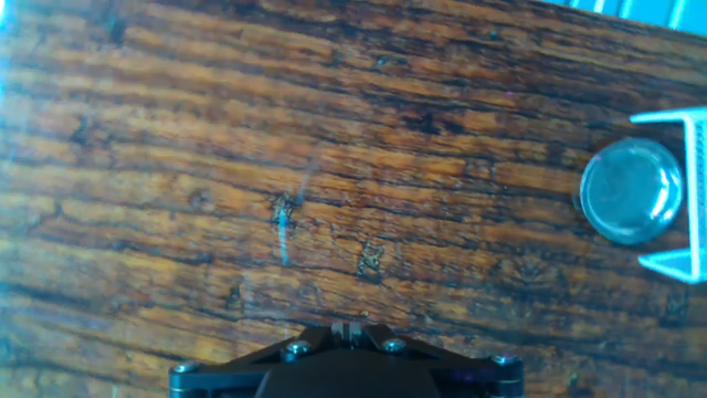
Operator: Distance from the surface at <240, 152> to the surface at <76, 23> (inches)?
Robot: 5.8 in
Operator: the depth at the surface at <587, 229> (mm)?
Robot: 394 mm
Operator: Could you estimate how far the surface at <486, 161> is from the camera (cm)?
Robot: 38.7 cm
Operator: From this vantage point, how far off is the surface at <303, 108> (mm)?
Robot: 376 mm
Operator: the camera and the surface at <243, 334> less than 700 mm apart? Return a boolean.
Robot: true
